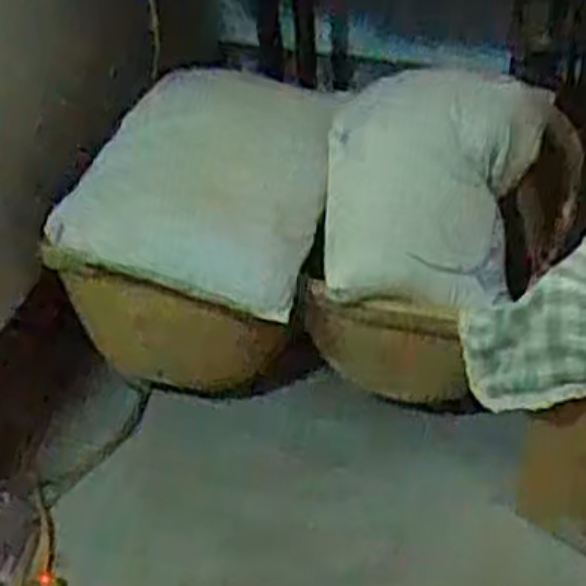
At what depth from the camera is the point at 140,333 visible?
1.543m

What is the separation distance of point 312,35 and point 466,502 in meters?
1.092

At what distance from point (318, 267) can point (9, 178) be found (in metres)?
0.506

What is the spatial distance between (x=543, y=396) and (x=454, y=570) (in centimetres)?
38.8

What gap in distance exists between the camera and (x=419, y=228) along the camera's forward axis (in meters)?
1.458

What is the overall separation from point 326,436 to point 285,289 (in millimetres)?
334

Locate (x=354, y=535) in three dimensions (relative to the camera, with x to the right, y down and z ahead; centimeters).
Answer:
(9.1, 35.9, 155.2)

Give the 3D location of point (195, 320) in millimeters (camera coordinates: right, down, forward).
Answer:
(-136, 38, 1485)

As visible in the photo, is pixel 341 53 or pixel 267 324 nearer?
pixel 267 324

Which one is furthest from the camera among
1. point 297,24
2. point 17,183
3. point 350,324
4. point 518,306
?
point 297,24

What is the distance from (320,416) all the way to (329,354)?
12.7 cm

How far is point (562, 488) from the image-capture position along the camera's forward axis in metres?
1.337

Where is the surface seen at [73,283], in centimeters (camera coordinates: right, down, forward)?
(-30.6, -1.2, 148.9)

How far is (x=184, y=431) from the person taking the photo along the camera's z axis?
5.170ft

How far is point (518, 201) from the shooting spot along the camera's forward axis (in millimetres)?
1517

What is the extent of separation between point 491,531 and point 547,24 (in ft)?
2.850

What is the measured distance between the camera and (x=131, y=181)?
1.493 metres

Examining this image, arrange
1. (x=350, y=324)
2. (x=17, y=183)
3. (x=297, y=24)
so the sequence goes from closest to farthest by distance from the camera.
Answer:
(x=350, y=324) < (x=17, y=183) < (x=297, y=24)

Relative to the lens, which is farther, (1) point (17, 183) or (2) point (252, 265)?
(1) point (17, 183)

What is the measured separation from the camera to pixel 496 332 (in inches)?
52.13

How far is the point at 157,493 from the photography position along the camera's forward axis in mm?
1522

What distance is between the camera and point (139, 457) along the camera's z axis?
1.544 m

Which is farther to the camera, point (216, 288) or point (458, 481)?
point (458, 481)
